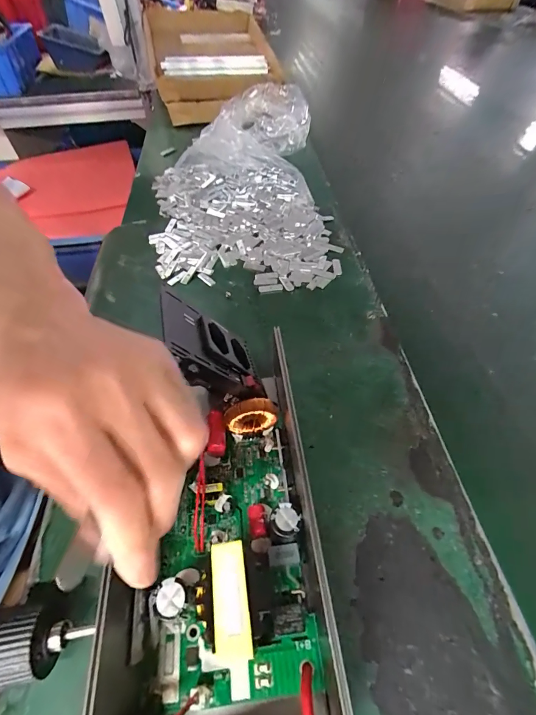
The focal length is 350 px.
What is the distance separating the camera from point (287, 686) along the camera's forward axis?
6.74 inches

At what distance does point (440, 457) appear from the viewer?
0.245m

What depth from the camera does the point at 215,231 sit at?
1.374ft

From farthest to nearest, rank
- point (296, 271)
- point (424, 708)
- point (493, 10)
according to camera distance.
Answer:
point (493, 10) > point (296, 271) > point (424, 708)

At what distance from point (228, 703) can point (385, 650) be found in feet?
0.276

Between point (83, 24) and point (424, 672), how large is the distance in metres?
1.223

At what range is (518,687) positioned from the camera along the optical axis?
174 mm

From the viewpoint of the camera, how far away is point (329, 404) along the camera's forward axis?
27.6 cm

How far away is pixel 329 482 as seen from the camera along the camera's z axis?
0.240m

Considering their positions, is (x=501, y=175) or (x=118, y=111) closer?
(x=118, y=111)

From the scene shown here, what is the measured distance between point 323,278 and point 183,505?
0.834 ft

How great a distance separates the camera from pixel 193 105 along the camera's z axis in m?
0.600

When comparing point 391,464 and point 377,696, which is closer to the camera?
point 377,696

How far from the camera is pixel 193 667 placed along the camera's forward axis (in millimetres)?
176

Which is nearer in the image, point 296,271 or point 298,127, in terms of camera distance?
point 296,271

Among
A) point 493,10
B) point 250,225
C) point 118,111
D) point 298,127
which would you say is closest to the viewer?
point 250,225

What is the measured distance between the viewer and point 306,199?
18.17 inches

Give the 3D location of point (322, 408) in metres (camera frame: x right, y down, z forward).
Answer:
(0.043, 0.040, 0.275)

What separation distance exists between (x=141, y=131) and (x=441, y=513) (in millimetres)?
949

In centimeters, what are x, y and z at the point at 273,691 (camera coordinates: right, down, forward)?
(0.3, 16.4, 17.0)

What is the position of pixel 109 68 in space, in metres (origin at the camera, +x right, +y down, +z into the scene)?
(-0.364, -0.666, 0.799)

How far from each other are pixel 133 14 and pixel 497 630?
96.9 centimetres

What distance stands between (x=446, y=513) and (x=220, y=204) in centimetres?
41.1
